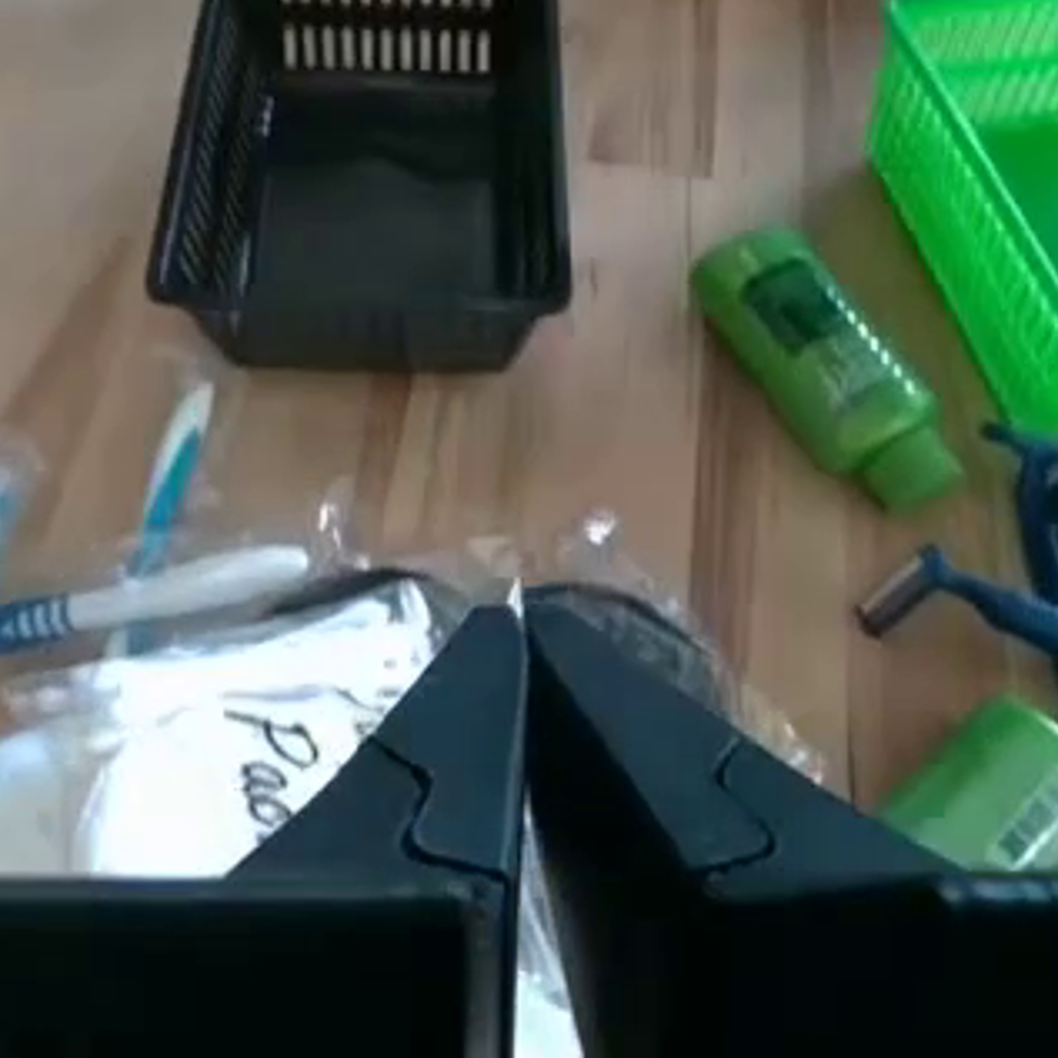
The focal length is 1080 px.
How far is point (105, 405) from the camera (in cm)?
32.2
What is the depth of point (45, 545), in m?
0.29
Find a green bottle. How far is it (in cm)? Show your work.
Location: (852, 402)
Opposite edges: (723, 244), (928, 495)
Span in the image = sqrt((928 - 723)^2 + (495 - 244)^2) = 324 px
True span ≈ 9.4 cm
Distance = focal length * true span / span in the image = 1080 * 9.4 / 324 = 31.3 cm
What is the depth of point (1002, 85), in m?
0.37
